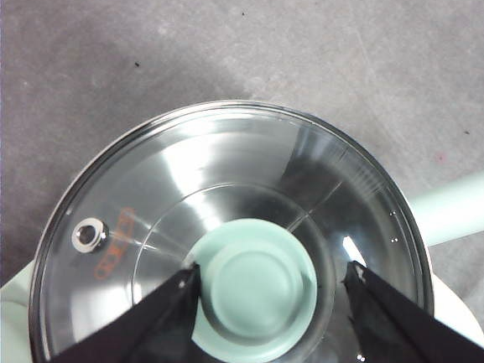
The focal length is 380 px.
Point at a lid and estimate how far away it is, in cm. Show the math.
Pixel: (149, 209)
Edge pixels: (41, 241), (421, 241)
Span in pixels = 421 - 41 = 380 px
Real span: about 15.1 cm
Distance from the camera = focal length * real span / span in pixels = 380 * 15.1 / 380 = 15.1 cm
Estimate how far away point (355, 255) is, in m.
0.172
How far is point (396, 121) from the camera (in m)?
0.343
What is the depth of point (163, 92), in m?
0.318
